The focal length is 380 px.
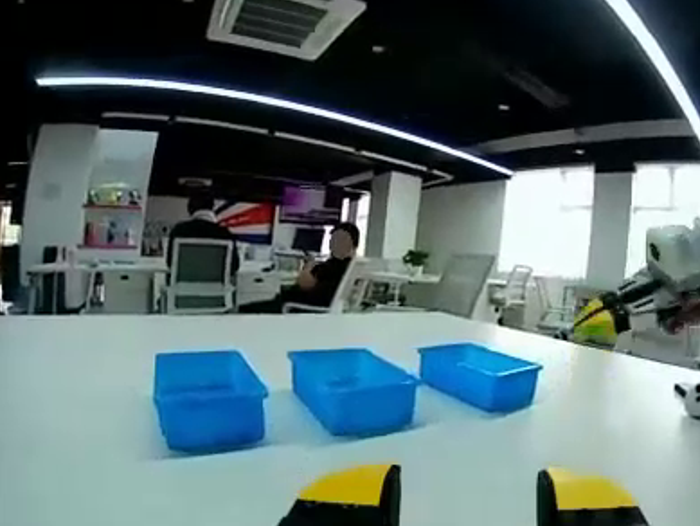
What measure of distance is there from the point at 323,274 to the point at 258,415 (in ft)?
6.74

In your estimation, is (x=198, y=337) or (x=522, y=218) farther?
(x=522, y=218)

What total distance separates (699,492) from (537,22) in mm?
2819

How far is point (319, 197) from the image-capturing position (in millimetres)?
3385

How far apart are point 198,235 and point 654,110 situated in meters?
4.09

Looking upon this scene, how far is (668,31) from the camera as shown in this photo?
5.060 feet

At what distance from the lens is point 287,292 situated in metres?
2.53

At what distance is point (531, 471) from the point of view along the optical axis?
0.30 meters

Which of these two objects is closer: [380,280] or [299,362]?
[299,362]

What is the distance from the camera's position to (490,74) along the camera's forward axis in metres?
2.92

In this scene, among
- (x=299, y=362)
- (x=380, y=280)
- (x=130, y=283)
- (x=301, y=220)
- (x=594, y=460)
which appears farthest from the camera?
(x=380, y=280)

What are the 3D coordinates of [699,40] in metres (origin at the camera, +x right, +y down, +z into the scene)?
(2.184, -1.672, 1.455)

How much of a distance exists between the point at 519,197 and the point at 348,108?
2.50 m

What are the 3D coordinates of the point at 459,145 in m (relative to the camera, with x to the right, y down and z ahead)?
(1.331, -1.526, 4.587)

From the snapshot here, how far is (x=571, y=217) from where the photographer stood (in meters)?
4.04

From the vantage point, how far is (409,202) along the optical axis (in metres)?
5.41

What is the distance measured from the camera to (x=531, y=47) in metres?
2.37
